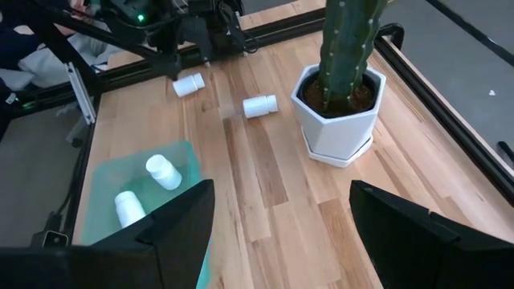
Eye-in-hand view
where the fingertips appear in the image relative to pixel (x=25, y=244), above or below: above
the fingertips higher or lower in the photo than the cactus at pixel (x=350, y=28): lower
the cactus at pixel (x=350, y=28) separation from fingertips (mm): 254
